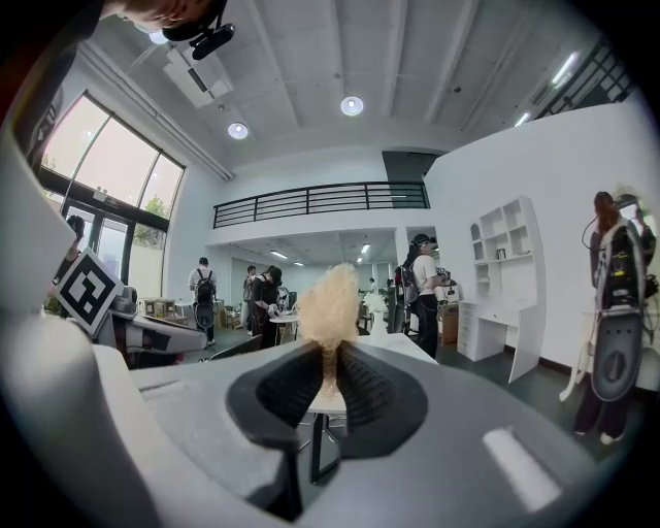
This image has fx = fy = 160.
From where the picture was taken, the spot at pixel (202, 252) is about 3763 mm away.
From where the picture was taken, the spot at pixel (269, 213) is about 4032 mm away.
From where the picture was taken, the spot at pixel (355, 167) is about 4000 mm away.
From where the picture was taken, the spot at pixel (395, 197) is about 3830 mm away.
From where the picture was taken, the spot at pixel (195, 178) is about 3347 mm away.
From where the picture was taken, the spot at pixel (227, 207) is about 4202 mm away.
